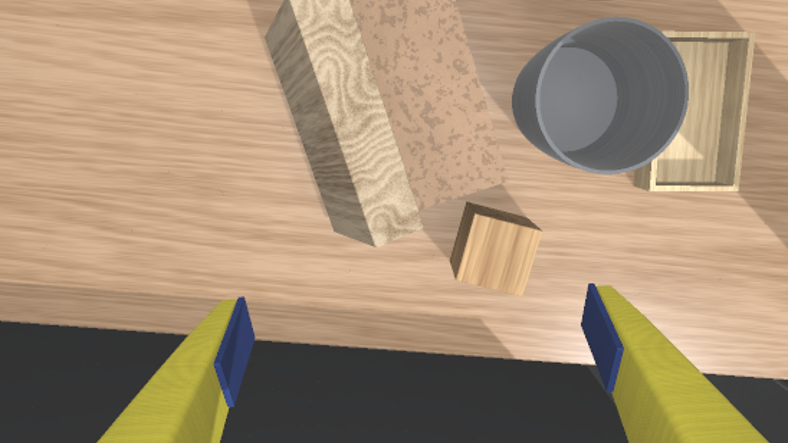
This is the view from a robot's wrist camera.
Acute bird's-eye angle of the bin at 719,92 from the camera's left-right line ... 90°
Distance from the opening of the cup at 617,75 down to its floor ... 8.2 centimetres
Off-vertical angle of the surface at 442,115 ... 90°
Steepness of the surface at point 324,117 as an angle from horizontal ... 67°
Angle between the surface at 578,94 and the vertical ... 90°
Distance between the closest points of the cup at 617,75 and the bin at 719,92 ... 1.3 centimetres
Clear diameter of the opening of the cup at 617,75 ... 7.9 centimetres
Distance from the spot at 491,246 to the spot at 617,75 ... 14.5 centimetres
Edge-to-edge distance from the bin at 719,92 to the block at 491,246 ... 7.9 centimetres
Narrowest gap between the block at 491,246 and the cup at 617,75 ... 4.5 centimetres
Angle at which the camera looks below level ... 78°
